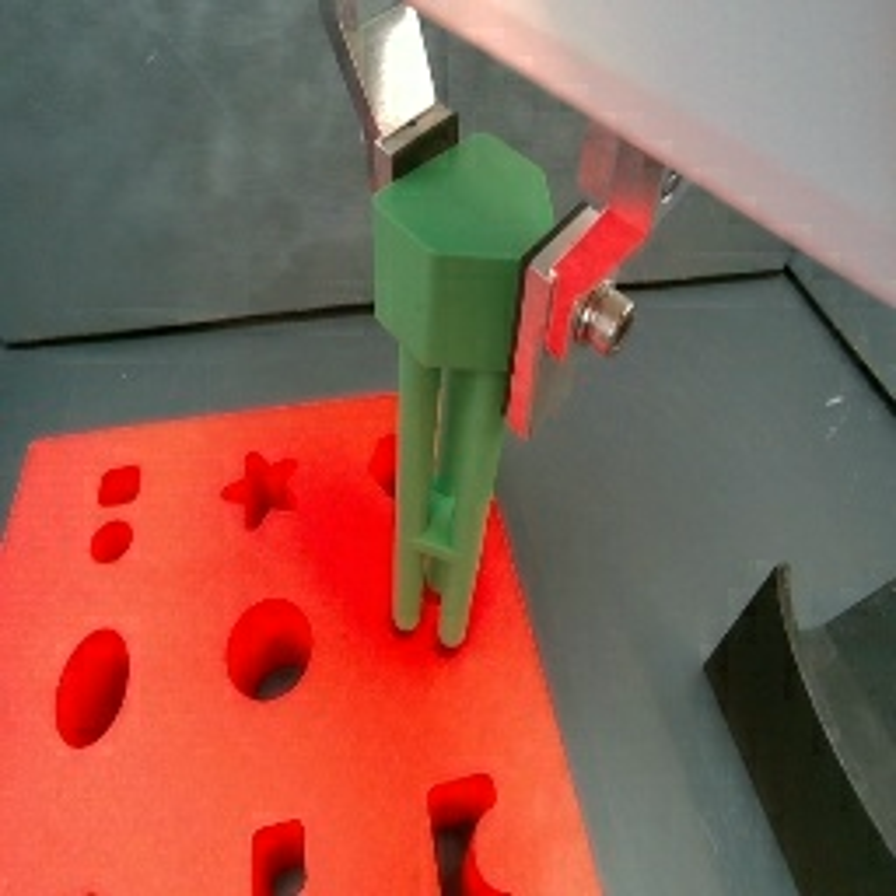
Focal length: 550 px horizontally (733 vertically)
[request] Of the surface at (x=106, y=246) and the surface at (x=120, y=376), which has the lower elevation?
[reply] The surface at (x=120, y=376).
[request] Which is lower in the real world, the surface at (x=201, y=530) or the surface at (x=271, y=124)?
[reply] The surface at (x=201, y=530).
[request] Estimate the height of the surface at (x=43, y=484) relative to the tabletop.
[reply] 5.0 centimeters.
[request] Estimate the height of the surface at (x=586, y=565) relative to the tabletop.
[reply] 0.0 centimeters.
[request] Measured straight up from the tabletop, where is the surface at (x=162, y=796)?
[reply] 5.0 centimeters.
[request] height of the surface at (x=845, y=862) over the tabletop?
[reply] 3.5 centimeters.
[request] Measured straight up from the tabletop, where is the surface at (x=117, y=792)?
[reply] 5.0 centimeters.
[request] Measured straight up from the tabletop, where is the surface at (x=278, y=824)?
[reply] 5.0 centimeters.
